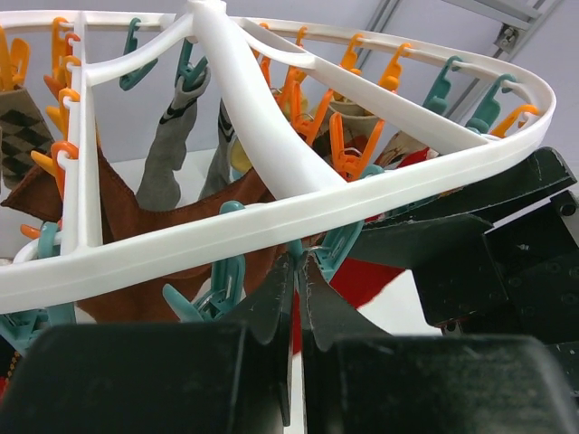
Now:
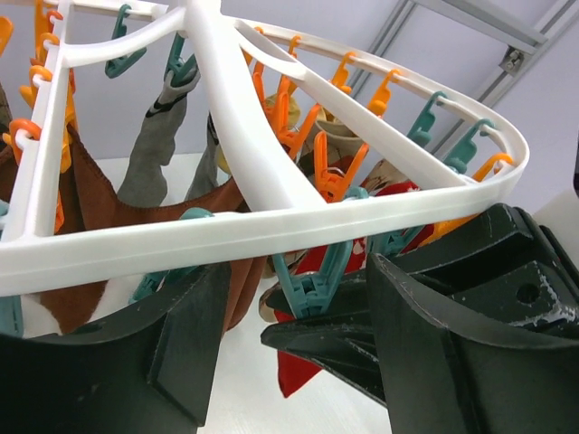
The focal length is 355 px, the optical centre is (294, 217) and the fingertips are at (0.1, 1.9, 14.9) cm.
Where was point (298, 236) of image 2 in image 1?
[326, 217]
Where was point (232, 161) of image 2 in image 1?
[254, 155]
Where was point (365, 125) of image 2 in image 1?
[379, 101]
